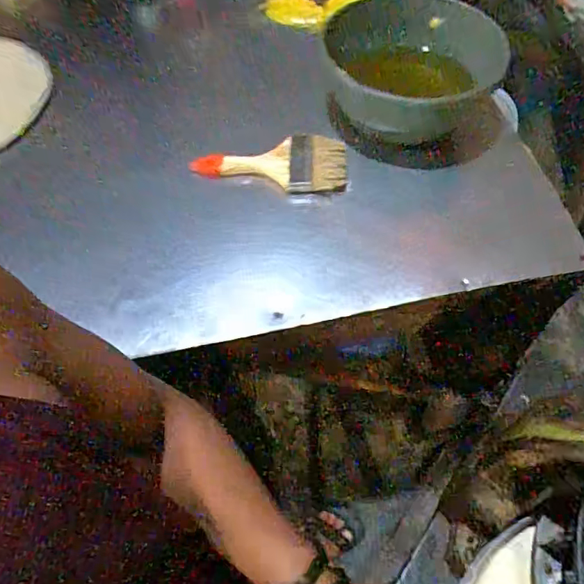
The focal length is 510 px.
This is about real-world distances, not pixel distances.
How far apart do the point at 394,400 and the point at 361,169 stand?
360 mm

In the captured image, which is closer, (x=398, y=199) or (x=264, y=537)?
(x=264, y=537)

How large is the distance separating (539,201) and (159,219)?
523 mm

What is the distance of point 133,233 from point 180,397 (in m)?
0.385

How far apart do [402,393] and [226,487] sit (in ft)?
0.596

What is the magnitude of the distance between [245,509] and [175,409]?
0.101 meters

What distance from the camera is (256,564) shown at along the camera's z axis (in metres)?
0.408

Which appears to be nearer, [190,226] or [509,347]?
[509,347]

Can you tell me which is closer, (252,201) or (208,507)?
(208,507)

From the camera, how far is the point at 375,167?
70.9 centimetres

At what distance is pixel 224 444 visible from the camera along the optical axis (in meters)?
0.431

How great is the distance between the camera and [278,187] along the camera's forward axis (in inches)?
27.96

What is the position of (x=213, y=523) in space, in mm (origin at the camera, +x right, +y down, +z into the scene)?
(-65, 189, 413)

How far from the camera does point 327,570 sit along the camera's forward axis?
0.410 metres

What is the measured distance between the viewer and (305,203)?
70.4 cm

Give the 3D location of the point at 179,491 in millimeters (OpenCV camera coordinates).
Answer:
(-93, 164, 415)

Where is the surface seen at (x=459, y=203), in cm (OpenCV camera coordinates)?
(23.3, -12.3, 70.8)

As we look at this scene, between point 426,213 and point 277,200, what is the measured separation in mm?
213

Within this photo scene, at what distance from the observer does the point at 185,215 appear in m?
0.722

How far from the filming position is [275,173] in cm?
71.1

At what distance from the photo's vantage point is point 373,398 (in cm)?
47.8

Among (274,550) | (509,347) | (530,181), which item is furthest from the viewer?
(530,181)

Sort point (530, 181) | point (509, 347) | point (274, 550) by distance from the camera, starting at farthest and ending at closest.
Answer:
point (530, 181)
point (509, 347)
point (274, 550)
